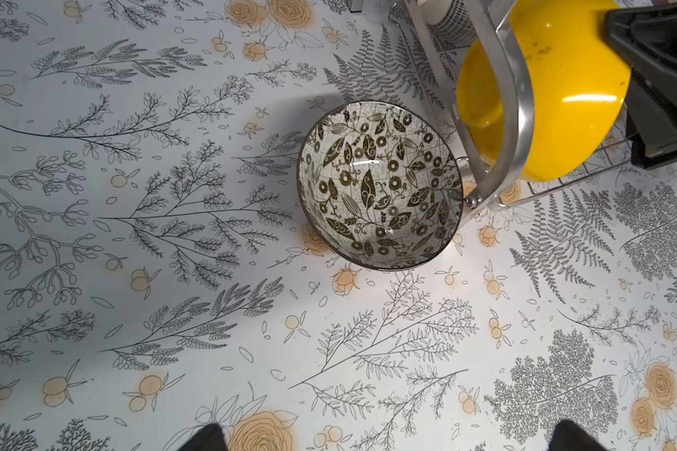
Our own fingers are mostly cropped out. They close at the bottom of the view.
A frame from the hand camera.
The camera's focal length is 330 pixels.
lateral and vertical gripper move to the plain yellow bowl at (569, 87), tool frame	Right by 3.8 inches, up by 3.1 inches.
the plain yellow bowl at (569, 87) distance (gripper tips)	7.1 inches.
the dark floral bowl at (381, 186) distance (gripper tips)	8.2 inches.
